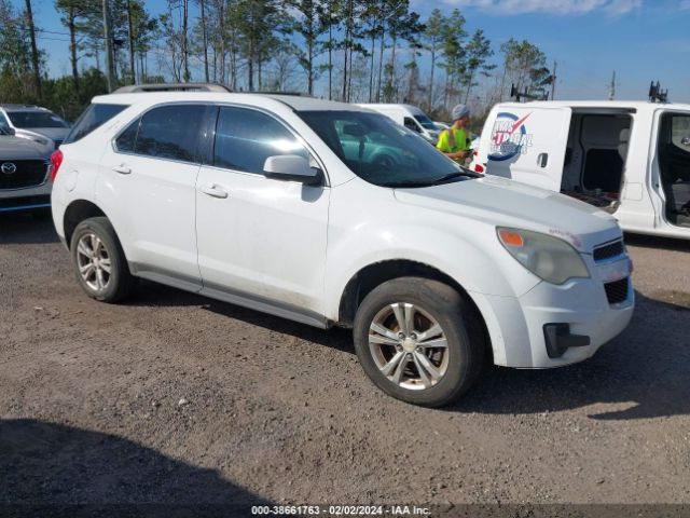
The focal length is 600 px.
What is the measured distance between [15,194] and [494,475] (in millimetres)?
7559

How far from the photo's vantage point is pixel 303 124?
4.01 metres

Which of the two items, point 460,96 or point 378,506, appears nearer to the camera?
point 378,506

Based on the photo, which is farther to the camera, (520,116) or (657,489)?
(520,116)

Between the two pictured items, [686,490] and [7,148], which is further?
[7,148]

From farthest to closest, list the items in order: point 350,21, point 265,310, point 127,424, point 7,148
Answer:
1. point 350,21
2. point 7,148
3. point 265,310
4. point 127,424

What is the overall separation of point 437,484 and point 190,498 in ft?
3.79

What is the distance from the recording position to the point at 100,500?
2.67m

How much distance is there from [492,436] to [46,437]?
2.40 meters

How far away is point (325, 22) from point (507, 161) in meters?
34.2

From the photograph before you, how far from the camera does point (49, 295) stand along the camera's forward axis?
5488 millimetres

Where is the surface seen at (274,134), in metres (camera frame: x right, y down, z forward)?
(-0.49, -0.86, 4.11)

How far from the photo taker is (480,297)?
10.7 ft

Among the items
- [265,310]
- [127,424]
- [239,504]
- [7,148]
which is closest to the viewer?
[239,504]

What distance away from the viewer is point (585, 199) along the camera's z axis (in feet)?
28.2

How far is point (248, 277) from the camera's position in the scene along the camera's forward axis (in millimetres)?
4148

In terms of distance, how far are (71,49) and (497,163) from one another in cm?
3291

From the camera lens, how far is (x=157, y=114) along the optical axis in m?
4.75

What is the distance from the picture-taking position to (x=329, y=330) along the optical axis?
4750mm

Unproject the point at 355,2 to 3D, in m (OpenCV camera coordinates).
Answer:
(0.70, -17.42, 40.50)

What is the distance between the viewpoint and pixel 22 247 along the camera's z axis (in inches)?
288

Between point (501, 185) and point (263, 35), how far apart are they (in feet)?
116

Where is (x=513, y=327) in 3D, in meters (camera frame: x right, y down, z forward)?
(0.92, 0.37, 3.24)
